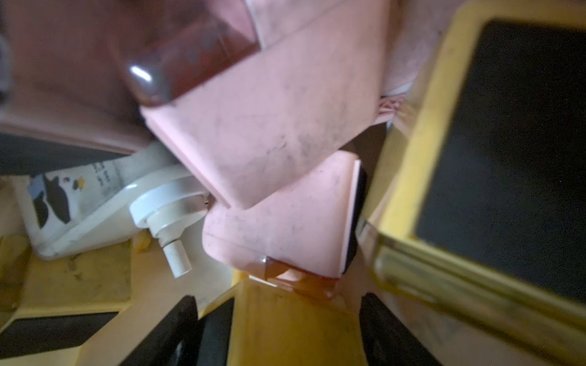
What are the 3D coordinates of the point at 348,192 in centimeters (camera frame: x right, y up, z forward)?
(2.4, -0.4, 10.1)

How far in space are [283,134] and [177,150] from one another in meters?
0.035

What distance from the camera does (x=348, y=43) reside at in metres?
0.068

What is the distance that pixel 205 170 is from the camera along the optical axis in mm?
74

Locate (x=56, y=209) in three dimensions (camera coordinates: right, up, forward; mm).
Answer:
(-111, -11, 98)

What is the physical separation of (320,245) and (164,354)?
0.069 metres

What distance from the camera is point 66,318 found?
0.371 feet

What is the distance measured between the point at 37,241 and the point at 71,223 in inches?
0.88

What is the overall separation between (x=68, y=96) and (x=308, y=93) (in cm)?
6.9

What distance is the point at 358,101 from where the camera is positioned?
85 millimetres

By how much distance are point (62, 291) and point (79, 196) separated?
5.3 centimetres

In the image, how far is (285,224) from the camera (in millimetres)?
109

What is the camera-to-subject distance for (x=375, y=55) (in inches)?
3.00

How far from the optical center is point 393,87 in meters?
0.097

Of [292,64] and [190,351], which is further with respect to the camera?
[190,351]

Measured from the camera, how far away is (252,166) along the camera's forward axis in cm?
8.2

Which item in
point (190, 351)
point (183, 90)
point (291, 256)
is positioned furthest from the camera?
point (291, 256)

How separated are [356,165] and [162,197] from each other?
88 millimetres

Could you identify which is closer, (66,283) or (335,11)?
(335,11)

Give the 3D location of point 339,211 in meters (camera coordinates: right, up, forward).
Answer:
(0.020, -0.012, 0.102)

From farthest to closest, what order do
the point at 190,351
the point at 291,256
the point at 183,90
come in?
the point at 291,256
the point at 190,351
the point at 183,90

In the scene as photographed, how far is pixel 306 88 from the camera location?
0.070m
